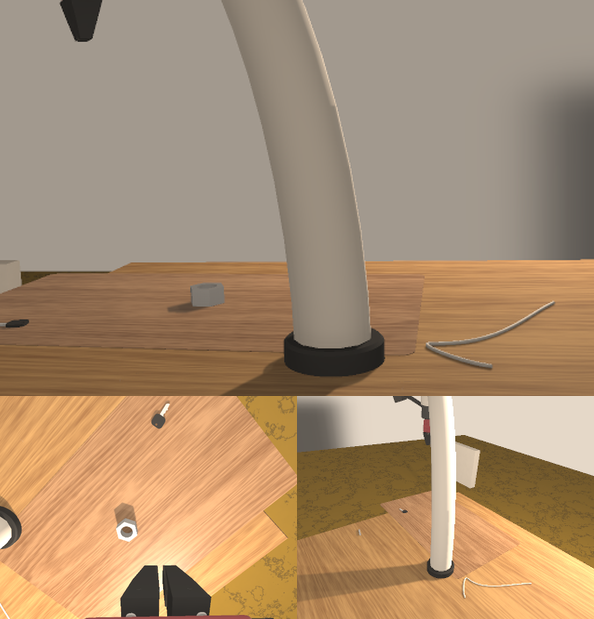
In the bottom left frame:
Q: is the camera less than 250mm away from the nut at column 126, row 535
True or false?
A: False.
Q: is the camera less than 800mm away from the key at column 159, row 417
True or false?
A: True.
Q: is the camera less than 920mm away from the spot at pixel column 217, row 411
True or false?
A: True.
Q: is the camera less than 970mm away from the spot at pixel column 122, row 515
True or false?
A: True.
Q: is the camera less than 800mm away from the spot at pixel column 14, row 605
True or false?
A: True.
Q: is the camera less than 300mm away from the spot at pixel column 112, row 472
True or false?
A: False.
